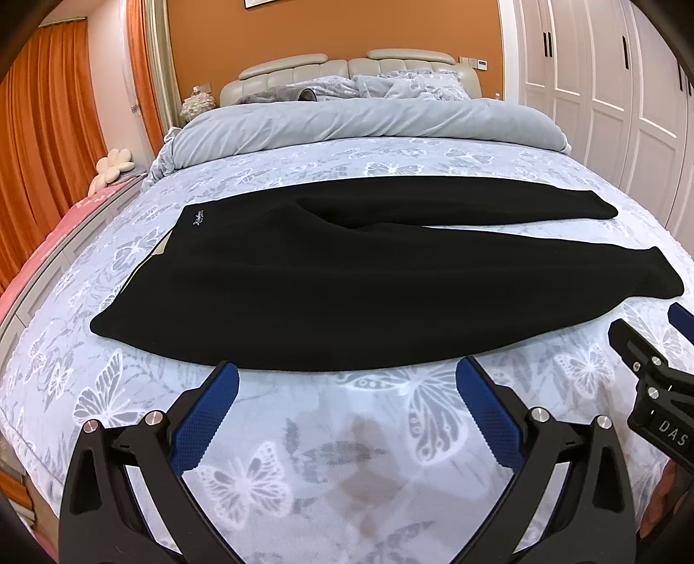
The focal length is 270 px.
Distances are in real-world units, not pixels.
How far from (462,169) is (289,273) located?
48.4 centimetres

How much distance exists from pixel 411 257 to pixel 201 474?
28.1 cm

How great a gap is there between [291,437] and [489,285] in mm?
216

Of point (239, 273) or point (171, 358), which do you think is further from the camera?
point (239, 273)

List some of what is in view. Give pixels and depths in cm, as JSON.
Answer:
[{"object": "butterfly-print bedsheet", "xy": [303, 455], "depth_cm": 15.2}]

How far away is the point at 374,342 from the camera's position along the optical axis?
0.688 ft

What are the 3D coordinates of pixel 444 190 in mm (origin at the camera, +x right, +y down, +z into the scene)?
(158, -145, 387)

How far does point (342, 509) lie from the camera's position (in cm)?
12.1

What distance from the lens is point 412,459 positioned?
14.3 centimetres

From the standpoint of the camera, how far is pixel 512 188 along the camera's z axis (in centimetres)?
40.3

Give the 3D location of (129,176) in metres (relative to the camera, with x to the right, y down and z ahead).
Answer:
(-1.632, -0.802, 1.419)

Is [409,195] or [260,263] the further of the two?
[409,195]

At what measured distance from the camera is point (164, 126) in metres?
1.426

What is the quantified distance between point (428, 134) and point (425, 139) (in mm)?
39

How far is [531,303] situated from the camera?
213mm

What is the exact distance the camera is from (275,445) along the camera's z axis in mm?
158

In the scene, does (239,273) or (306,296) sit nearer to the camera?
(306,296)

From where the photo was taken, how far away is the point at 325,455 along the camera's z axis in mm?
152
